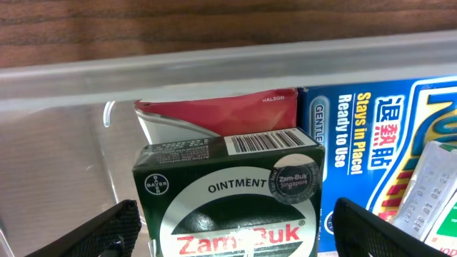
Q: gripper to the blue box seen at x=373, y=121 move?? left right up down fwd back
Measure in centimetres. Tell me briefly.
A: It's 6.6 cm right, 2.9 cm up and 2.5 cm forward.
